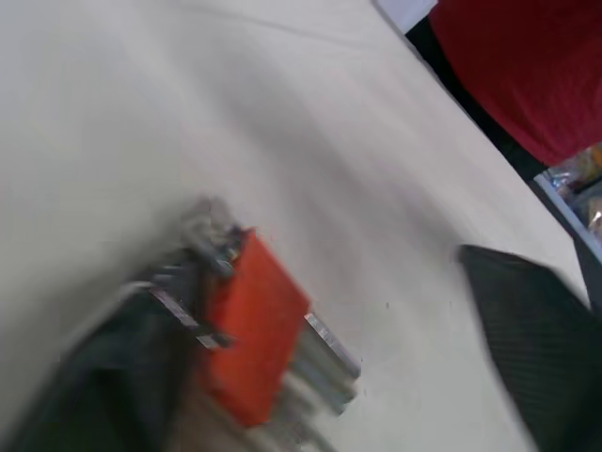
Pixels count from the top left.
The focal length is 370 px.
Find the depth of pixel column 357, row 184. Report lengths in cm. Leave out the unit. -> 18.8
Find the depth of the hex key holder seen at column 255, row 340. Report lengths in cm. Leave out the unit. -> 8.7
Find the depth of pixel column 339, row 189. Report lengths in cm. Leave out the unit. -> 17.3
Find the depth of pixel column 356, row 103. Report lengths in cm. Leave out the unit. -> 25.1
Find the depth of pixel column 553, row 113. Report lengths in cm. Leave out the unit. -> 57.1
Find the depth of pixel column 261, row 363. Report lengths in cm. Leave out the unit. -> 8.5
